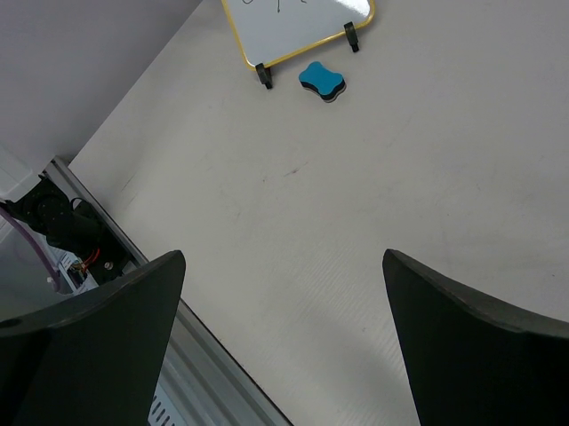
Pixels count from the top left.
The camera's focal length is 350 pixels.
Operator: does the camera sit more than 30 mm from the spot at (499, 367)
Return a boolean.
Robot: True
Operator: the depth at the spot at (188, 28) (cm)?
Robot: ~74.9 cm.
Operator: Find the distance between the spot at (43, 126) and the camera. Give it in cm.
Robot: ~72.4 cm.
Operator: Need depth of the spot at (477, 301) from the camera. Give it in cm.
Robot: ~8.9 cm.
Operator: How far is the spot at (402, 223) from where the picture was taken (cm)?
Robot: ~38.8 cm.
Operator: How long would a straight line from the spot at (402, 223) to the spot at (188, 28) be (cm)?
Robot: ~64.9 cm.
